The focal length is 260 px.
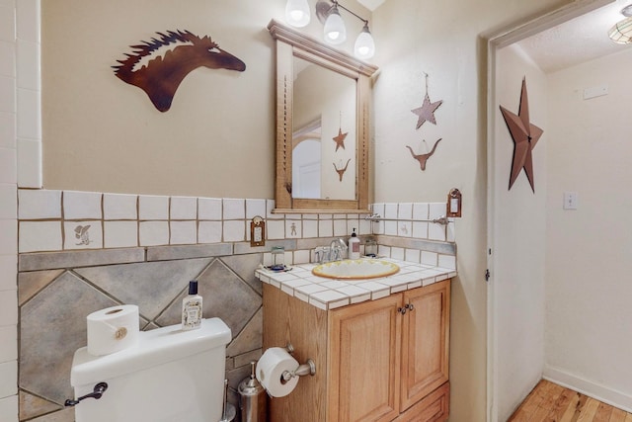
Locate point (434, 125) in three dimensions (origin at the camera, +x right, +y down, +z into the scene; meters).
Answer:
(0.63, -0.46, 1.42)

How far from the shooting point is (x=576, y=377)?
5.75 feet

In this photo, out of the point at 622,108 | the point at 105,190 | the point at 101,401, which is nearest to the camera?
the point at 101,401

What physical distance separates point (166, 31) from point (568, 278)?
2.70 m

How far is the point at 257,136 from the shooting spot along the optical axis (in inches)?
50.6

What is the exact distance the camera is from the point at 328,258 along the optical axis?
1.49 m

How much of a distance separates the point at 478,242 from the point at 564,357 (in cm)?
138

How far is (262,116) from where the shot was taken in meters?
1.30

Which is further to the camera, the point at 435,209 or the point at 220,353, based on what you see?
the point at 435,209

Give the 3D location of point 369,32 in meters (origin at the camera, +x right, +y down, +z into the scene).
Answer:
(0.34, -1.13, 1.68)

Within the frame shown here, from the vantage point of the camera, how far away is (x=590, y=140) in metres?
1.73

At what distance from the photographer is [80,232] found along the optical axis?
0.90m

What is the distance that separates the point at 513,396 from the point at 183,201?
2087 mm

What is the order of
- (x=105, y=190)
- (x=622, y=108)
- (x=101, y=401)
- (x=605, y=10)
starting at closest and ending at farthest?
(x=101, y=401) → (x=105, y=190) → (x=605, y=10) → (x=622, y=108)

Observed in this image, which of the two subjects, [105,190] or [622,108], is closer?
[105,190]

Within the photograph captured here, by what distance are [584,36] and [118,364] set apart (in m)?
2.60

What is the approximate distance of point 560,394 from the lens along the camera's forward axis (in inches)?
67.2

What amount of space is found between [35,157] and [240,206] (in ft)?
2.23

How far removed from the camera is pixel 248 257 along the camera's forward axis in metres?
1.24

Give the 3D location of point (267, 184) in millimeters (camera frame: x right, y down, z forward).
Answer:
(-243, -132, 1314)

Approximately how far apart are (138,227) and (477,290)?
1.50 m

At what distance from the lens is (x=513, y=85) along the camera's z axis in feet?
5.01

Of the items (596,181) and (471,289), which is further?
(596,181)
